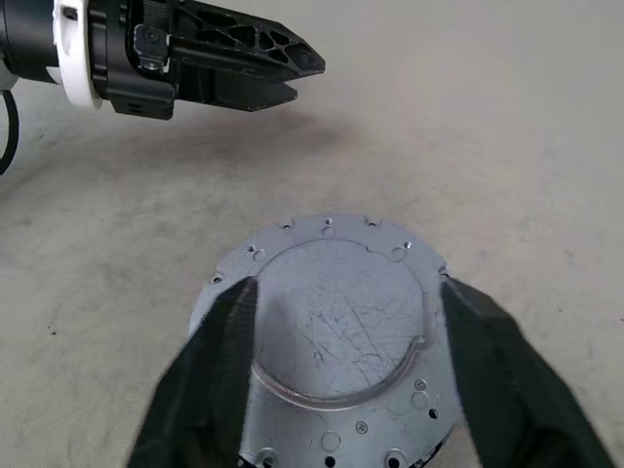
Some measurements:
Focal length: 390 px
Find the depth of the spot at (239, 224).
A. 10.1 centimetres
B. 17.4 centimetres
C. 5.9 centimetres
B
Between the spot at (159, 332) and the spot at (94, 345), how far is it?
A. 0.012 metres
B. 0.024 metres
B
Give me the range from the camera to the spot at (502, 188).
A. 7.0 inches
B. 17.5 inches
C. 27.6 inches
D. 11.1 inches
A
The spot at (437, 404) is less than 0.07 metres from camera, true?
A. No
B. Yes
A
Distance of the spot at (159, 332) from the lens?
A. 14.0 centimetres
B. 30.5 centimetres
A
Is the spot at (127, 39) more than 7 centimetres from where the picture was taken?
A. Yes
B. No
A
